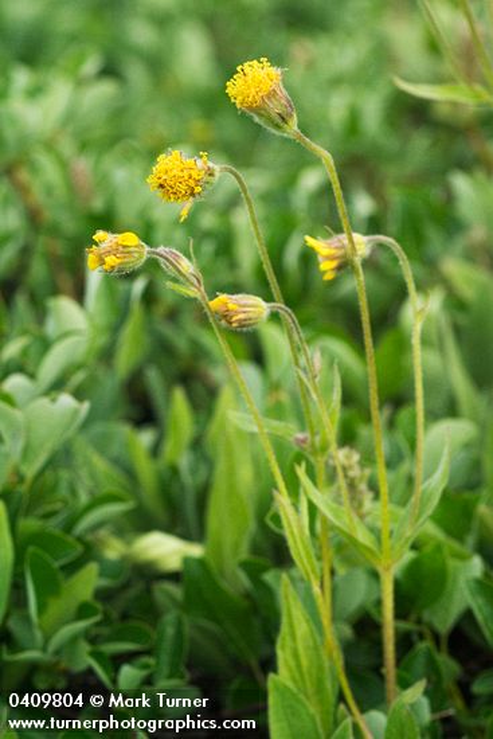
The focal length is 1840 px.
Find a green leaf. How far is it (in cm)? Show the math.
Pixel: (230, 503)
Edges: (226, 410), (226, 578)
Size in pixels = 578 − 410 = 168 px
True size ≈ 5.5 cm
Distance = focal length × true size / size in pixels = 1840 × 5.5 / 168 = 60.2 cm
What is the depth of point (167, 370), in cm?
75.2
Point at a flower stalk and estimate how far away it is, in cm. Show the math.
Pixel: (376, 419)
Edges: (324, 149), (392, 698)
Size in pixels = √((392 − 324)² + (698 − 149)²) = 553 px
True size ≈ 15.7 cm
Distance = focal length × true size / size in pixels = 1840 × 15.7 / 553 = 52.2 cm
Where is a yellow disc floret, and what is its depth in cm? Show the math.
Pixel: (182, 178)
Edges: (148, 183), (216, 172)
Size in pixels = √((216 − 148)² + (183 − 172)²) = 69 px
True size ≈ 1.8 cm
Distance = focal length × true size / size in pixels = 1840 × 1.8 / 69 = 48.0 cm
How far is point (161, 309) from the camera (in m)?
0.749
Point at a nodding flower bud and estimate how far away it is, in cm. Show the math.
Pixel: (263, 96)
Edges: (239, 66), (292, 132)
Size in pixels = √((292 − 239)² + (132 − 66)²) = 85 px
True size ≈ 2.2 cm
Distance = focal length × true size / size in pixels = 1840 × 2.2 / 85 = 47.6 cm
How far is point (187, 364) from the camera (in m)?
0.751
